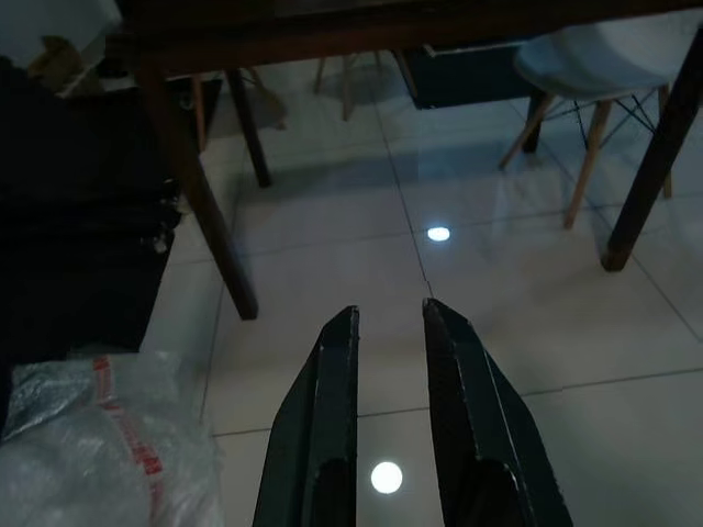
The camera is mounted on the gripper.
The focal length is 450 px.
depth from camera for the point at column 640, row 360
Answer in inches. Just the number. 36.8
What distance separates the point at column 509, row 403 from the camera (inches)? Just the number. 3.0
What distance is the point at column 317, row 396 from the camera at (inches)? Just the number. 2.9
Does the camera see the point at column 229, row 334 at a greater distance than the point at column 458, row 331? yes
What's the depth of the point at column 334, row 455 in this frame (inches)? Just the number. 2.6
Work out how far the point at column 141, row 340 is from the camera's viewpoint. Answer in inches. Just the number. 42.3
